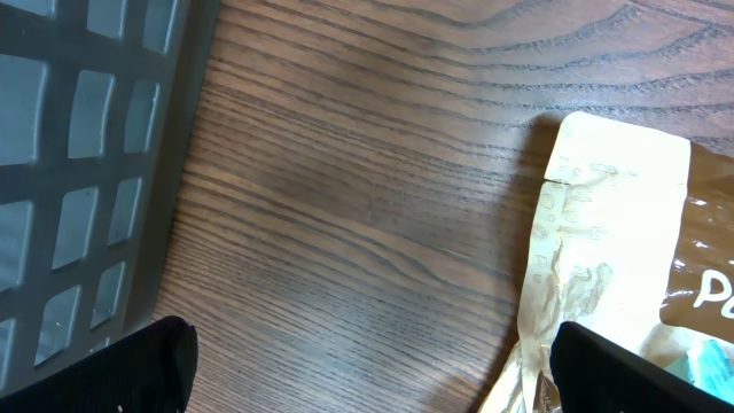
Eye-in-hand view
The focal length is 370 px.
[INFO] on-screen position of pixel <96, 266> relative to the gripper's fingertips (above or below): above
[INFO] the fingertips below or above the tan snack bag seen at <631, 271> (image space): below
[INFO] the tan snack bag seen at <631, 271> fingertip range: 9.3 centimetres
